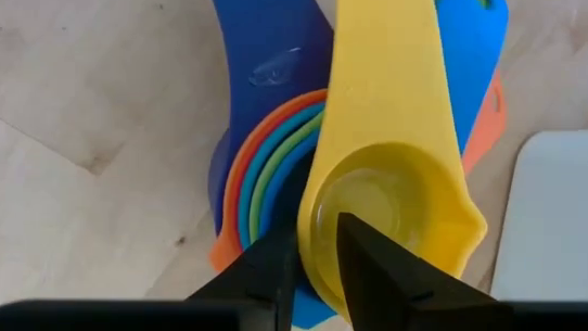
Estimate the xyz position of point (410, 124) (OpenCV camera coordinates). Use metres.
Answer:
(0.032, -0.011, 0.097)

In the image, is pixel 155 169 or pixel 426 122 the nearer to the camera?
pixel 426 122

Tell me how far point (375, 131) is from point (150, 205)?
0.347ft

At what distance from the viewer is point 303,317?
0.343 ft

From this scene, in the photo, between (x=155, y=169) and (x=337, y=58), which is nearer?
(x=337, y=58)

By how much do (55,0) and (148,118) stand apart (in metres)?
0.052

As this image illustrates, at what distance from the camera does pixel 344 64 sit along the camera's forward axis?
9.5 cm

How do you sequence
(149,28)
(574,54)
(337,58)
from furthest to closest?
(574,54) → (149,28) → (337,58)

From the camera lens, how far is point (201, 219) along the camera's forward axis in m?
0.162

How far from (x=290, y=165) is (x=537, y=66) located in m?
0.208

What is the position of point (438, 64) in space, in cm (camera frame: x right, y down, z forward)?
(4.0, -2.8, 9.9)

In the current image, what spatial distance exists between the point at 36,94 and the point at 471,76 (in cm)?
15.6

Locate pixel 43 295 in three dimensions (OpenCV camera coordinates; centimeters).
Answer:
(-10.5, 5.5, 14.2)

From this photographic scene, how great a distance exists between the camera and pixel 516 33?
0.214m

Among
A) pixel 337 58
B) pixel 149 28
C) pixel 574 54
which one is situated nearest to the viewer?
pixel 337 58

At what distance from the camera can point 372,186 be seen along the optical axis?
0.112 meters

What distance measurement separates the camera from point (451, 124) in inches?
3.90

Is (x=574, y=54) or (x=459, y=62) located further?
(x=574, y=54)

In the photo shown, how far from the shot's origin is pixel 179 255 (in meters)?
0.161

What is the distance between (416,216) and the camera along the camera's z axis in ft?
0.364

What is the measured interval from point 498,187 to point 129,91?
0.224 meters

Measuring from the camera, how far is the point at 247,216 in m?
0.105

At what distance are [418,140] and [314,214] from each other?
3.5cm
